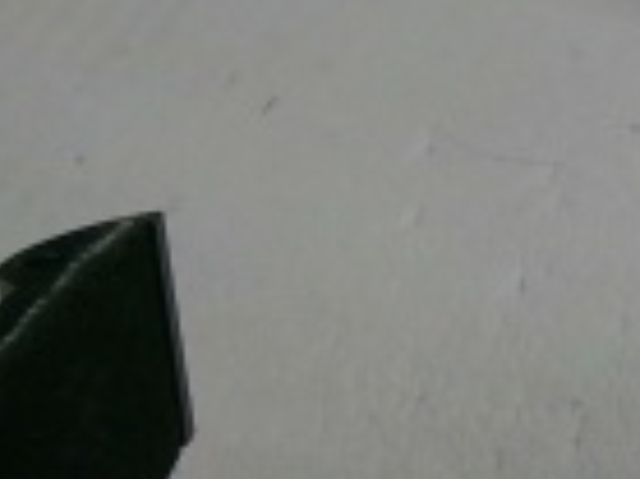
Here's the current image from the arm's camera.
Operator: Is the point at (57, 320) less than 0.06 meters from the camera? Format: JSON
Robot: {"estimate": false}
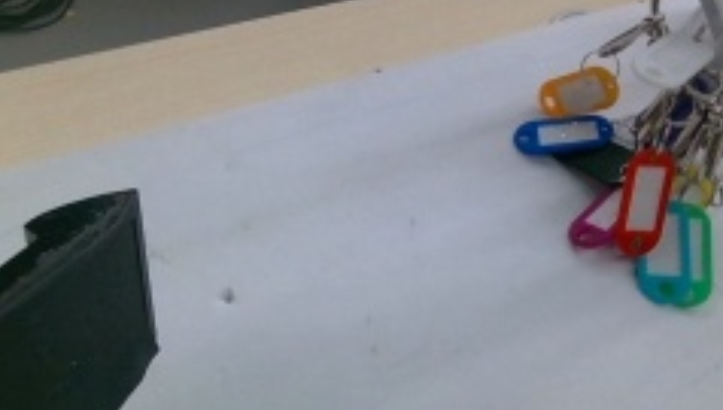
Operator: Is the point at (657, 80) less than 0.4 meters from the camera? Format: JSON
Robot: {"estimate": true}
